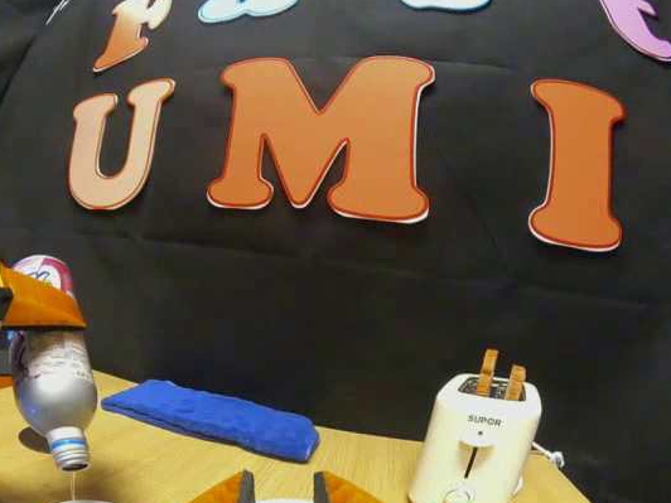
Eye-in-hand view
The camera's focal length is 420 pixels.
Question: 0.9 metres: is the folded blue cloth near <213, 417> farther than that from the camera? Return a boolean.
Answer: false

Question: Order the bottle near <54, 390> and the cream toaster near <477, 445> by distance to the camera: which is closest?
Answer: the bottle

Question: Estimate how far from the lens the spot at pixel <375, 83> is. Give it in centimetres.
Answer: 59.6 centimetres

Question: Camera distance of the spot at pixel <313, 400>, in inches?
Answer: 24.4 inches

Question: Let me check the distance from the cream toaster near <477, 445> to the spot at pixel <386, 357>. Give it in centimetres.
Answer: 26.6 centimetres

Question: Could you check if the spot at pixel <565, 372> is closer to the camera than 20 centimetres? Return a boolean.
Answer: false

